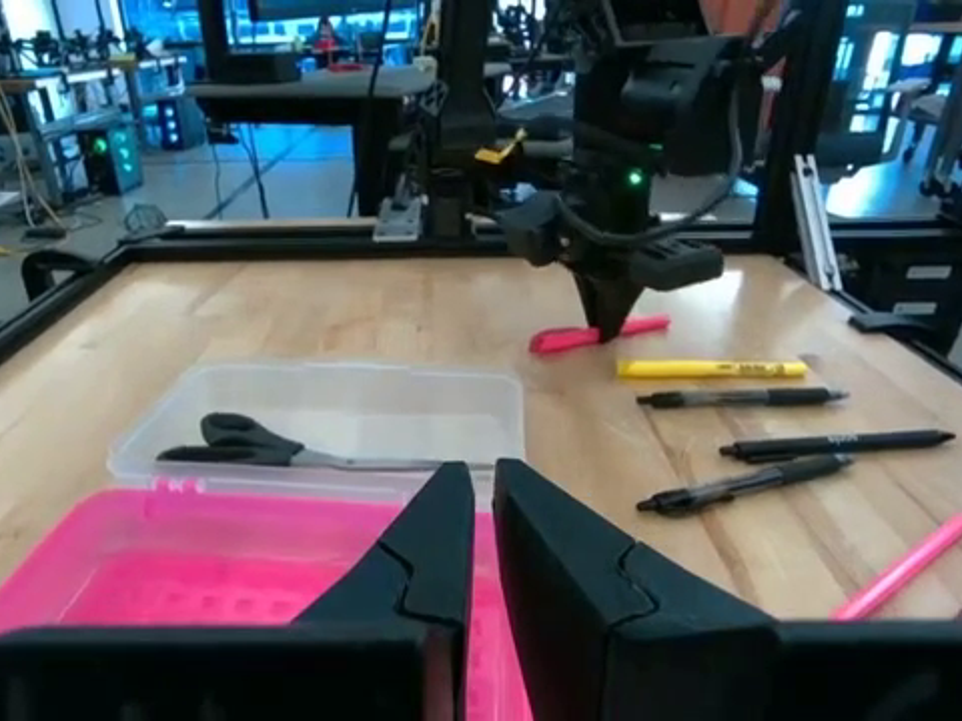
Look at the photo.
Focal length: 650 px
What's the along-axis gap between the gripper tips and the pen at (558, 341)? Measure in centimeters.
39.3 centimeters or so.

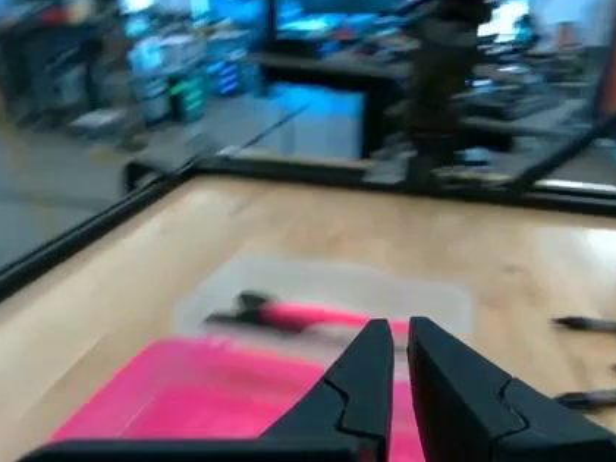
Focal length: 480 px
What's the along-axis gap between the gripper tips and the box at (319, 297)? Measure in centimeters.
29.7 centimeters or so.

